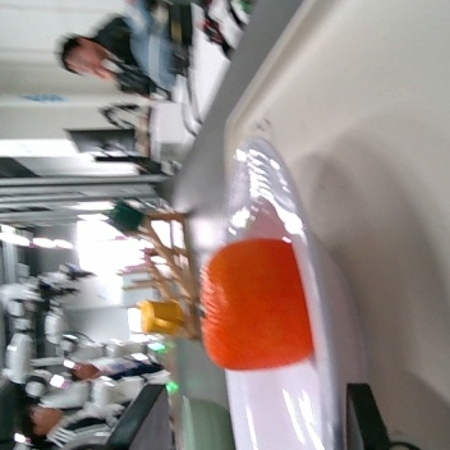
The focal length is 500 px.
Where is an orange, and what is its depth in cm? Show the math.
Location: (255, 321)
Opposite edges: (241, 240), (262, 368)
Span in pixels = sqrt((262 - 241)^2 + (368 - 240)^2) = 130 px
Physical span: about 6.3 cm
Distance = focal length * physical span / span in pixels = 500 * 6.3 / 130 = 24.2 cm
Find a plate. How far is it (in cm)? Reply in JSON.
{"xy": [285, 409], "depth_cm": 30.7}
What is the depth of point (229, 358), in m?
0.23
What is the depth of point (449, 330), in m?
0.15
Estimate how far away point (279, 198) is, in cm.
18.7
